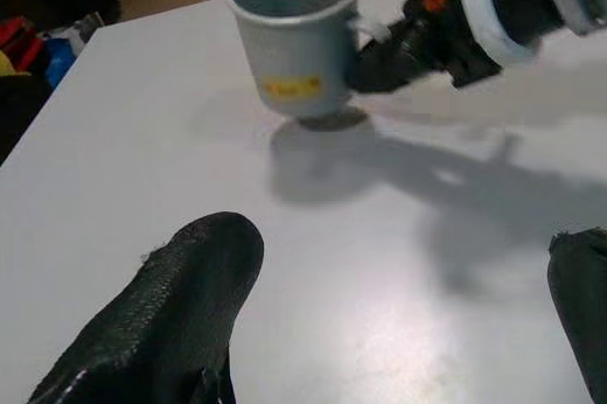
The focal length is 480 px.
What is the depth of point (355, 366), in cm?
22.3
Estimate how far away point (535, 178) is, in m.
0.28
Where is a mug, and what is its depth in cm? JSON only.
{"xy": [292, 33], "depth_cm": 27.6}
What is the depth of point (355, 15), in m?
0.29
